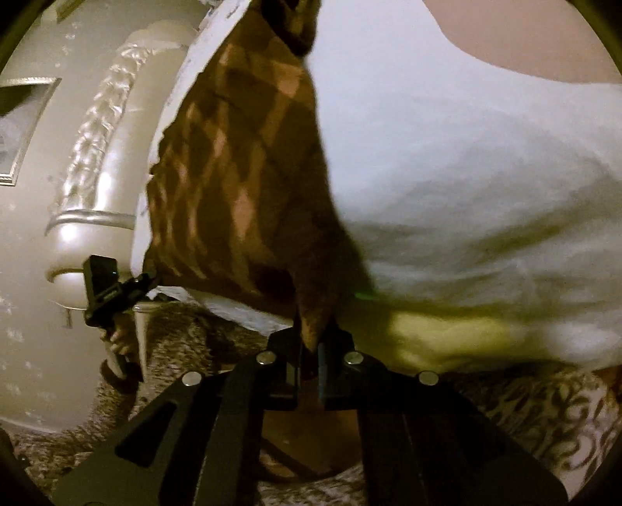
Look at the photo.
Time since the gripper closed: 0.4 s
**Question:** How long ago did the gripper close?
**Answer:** The gripper closed 0.4 seconds ago.

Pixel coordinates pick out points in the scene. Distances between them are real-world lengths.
**Question:** Say how far pixel (x=116, y=223) is from pixel (x=274, y=69).
**Answer:** 1.165 m

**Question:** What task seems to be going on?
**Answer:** Handling or folding cloth items

**Question:** Pick the nearer of pixel (x=429, y=184) and pixel (x=274, y=69).
**Answer:** Pixel (x=429, y=184)

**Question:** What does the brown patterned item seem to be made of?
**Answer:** Fabric

**Question:** closest to cam between pixel (x=116, y=223) and the spot at (x=467, y=175)?
**Answer:** The spot at (x=467, y=175)

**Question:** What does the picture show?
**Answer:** A black gripper pinches a brown patterned cloth beside a large white cloth, with a patterned surface below and another handheld device at the left.

**Question:** Looking at this photo, what's the depth of pixel (x=193, y=389)?
**Answer:** 0.063 m

